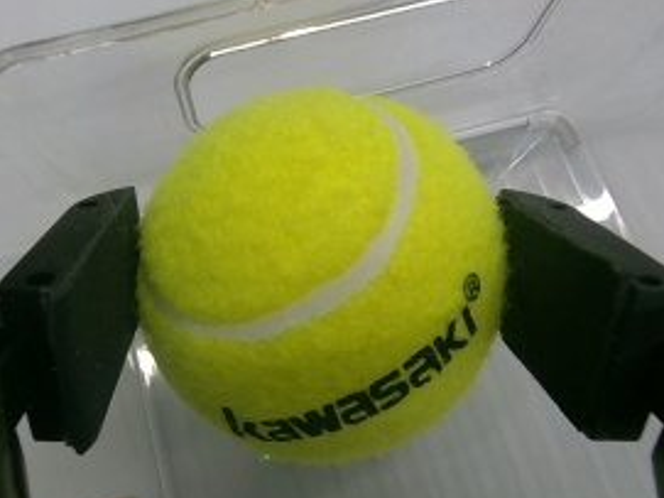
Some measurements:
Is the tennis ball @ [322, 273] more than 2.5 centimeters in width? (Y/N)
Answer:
Y.
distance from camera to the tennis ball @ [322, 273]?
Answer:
63 millimeters.
